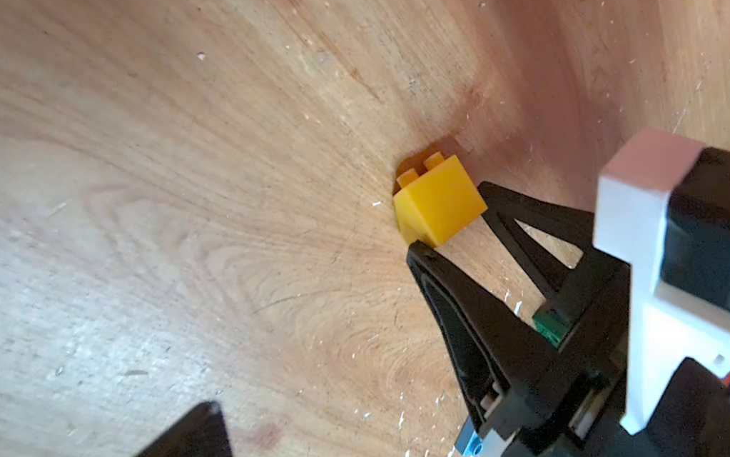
[request] Estimate how far from the lens the point at column 438, row 350 is. I need it in centimeters.
[reply] Somewhere near 29.8 cm.
[request] Estimate how far from the lens the point at column 418, row 165 is. I need it in centimeters.
[reply] Somewhere near 22.8 cm.
[request] Estimate how far from the lens the point at column 604, row 102 is. I need it in centimeters.
[reply] Somewhere near 29.8 cm.
[request] Estimate how far from the lens the point at column 11, row 329 is. I need it in centimeters.
[reply] Somewhere near 16.8 cm.
[request] Estimate how far from the lens the point at column 514, row 218 is. I need it in centimeters.
[reply] Somewhere near 23.5 cm.
[request] Estimate how far from the lens the point at column 723, row 31 is. I need it in centimeters.
[reply] Somewhere near 36.5 cm.
[request] How far off is the point at column 160, row 320 from whoever took this picture? I need it in centimeters.
[reply] Depth: 19.2 cm.
